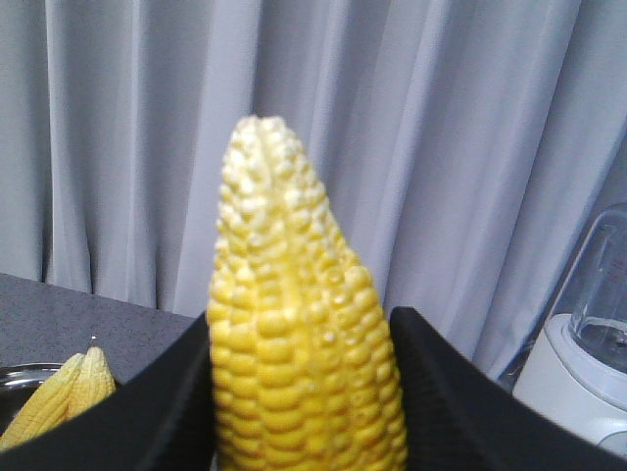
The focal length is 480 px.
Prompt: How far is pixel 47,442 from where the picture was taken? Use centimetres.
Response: 6.4

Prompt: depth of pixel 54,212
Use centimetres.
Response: 78.9

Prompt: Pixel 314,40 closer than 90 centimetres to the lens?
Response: Yes.

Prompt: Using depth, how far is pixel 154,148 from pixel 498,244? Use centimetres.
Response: 53.2

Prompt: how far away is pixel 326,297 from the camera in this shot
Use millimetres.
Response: 89

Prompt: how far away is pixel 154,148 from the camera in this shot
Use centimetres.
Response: 73.7

